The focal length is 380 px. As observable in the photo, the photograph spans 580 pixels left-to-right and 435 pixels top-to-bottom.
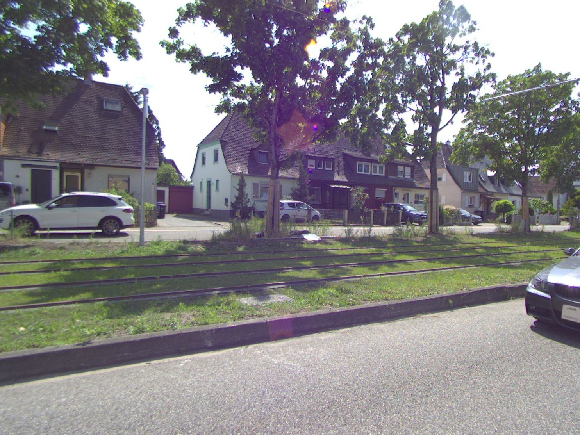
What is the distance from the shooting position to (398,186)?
1534 inches

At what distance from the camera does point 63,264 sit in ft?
29.7

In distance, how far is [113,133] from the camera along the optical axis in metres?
26.5

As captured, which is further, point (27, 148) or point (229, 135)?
point (229, 135)

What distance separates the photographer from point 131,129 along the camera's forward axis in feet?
89.9

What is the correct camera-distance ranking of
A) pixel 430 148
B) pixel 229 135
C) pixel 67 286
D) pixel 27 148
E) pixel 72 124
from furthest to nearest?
1. pixel 229 135
2. pixel 72 124
3. pixel 27 148
4. pixel 430 148
5. pixel 67 286

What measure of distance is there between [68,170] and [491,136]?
91.6 ft

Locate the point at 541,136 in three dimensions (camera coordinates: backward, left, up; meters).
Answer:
(-25.10, -16.87, 5.20)

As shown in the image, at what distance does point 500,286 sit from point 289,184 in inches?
1005

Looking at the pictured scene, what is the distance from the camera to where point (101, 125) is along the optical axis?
87.2ft

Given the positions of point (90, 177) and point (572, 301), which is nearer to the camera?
point (572, 301)

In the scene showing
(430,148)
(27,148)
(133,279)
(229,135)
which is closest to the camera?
(133,279)

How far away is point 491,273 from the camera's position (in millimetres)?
8754

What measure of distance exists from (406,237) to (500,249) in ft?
13.8

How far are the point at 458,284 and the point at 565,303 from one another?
2.12 metres

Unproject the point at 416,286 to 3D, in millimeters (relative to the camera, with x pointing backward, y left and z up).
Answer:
(-7269, -2428, -1260)

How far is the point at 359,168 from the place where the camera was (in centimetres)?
3716

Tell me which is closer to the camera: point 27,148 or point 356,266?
point 356,266

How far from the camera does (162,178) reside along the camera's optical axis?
44.7m

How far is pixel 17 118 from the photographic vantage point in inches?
955

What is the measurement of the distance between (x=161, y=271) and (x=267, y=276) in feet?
7.67

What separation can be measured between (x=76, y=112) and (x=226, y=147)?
10334mm

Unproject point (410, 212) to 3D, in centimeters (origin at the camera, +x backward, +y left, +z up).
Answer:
(-3139, -995, 40)
